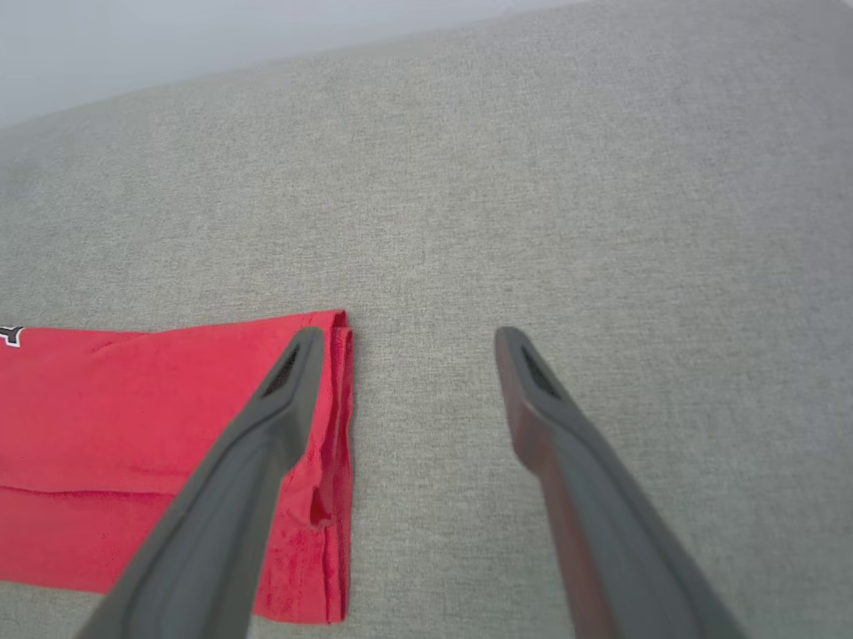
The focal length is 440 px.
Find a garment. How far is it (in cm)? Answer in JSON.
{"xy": [103, 407], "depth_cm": 23.9}
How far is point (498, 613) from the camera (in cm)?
17.9
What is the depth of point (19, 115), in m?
0.650
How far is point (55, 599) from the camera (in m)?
0.221
